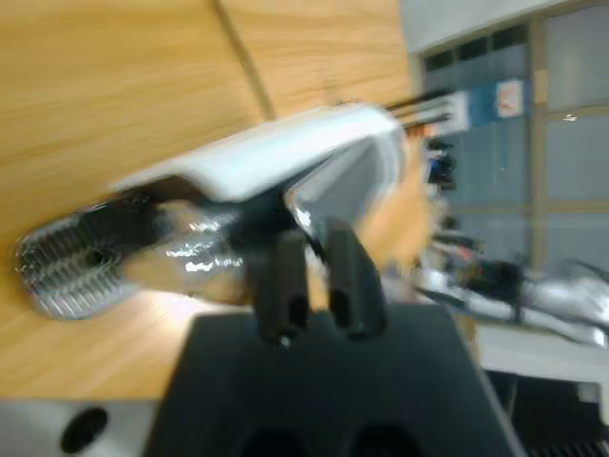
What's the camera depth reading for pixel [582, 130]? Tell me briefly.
Estimated at 1.84 metres.
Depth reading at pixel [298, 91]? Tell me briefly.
0.46 metres or so.
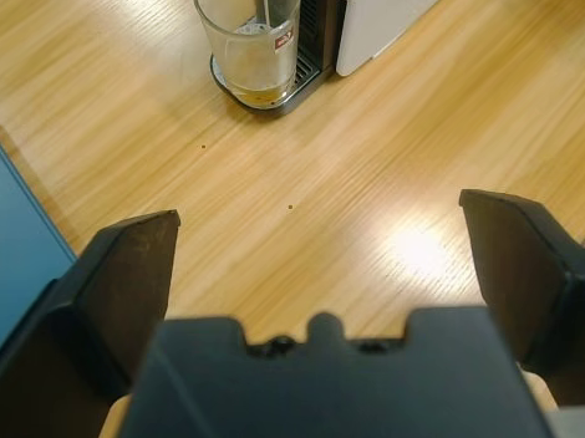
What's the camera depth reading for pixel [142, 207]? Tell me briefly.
Estimated at 0.33 metres.
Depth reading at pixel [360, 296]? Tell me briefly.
0.31 metres or so.
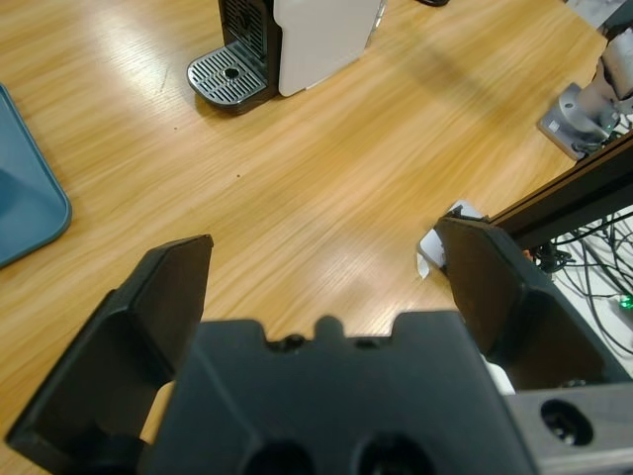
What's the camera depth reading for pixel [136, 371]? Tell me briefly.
Estimated at 0.08 metres.
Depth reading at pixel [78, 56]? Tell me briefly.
0.36 metres or so.
